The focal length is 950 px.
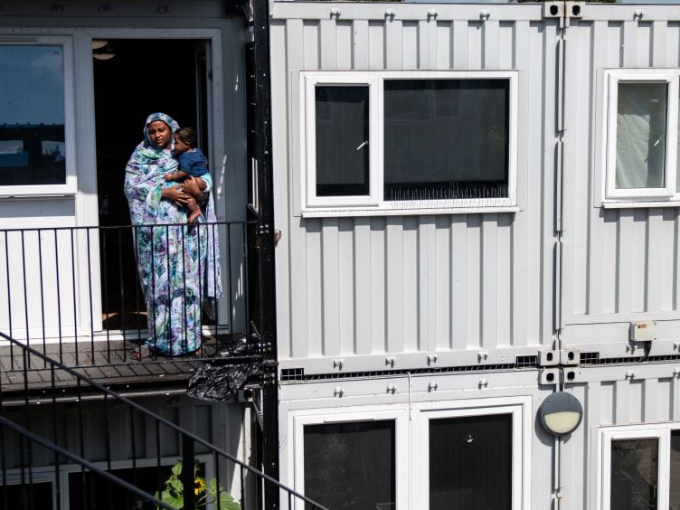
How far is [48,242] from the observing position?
6813mm

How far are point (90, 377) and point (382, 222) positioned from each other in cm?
212

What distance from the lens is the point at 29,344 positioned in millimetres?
6691

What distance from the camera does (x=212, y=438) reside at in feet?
22.7

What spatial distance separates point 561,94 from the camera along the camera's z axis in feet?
20.9

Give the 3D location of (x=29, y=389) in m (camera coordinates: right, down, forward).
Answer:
(-1.93, 0.84, 6.05)

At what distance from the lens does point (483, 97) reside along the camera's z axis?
6374mm

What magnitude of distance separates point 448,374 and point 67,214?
291 cm

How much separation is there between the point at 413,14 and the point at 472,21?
40cm

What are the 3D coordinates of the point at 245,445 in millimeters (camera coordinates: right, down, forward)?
(-683, 1382, 6971)

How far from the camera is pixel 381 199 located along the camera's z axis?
630 centimetres

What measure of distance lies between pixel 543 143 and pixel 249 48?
2129mm

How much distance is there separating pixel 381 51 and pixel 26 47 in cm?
249

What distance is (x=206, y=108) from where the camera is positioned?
7091 millimetres

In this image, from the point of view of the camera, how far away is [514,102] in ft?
20.8

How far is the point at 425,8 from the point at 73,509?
14.0 feet

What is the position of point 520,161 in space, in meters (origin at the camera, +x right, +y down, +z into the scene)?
(1.23, -0.64, 6.43)

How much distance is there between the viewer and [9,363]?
6.44 meters
